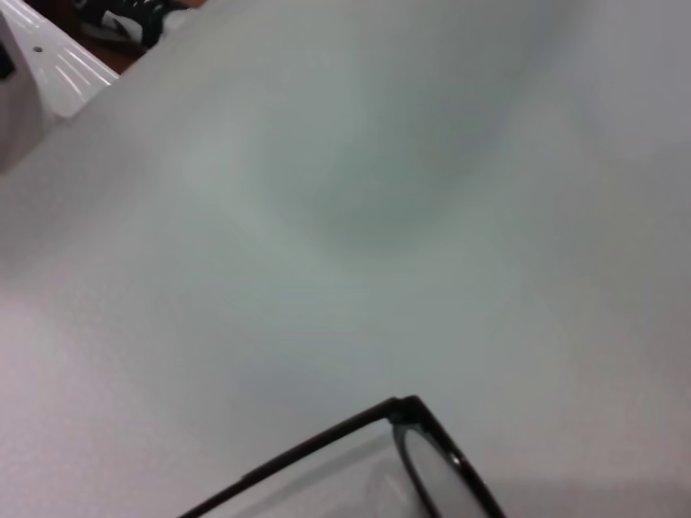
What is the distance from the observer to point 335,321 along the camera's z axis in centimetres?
20.8
